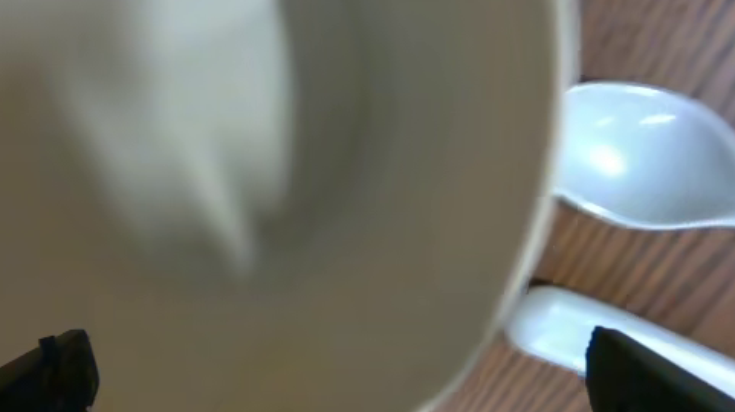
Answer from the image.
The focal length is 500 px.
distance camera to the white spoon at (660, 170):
0.119 meters
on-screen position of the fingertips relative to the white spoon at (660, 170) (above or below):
below
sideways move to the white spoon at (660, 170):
0.080 meters right
